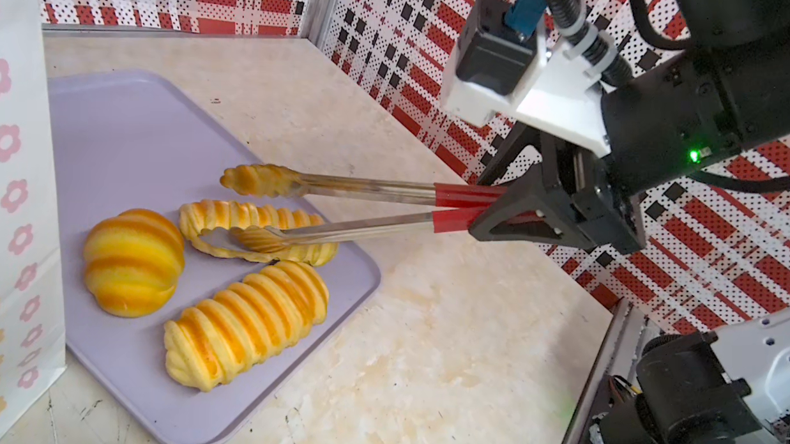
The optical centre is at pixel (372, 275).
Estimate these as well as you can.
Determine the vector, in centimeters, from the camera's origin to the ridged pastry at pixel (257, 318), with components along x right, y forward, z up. [-9.7, 32.9, -3.1]
